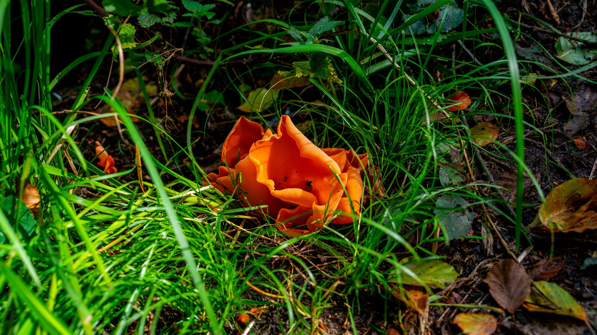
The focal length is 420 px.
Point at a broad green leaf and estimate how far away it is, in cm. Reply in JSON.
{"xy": [424, 273], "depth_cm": 30.2}
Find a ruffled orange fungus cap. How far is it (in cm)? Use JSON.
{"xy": [290, 176], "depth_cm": 35.9}
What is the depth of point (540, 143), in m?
0.387
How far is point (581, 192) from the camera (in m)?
0.322
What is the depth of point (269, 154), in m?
0.354
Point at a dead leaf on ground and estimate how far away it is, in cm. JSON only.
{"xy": [553, 301], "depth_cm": 26.8}
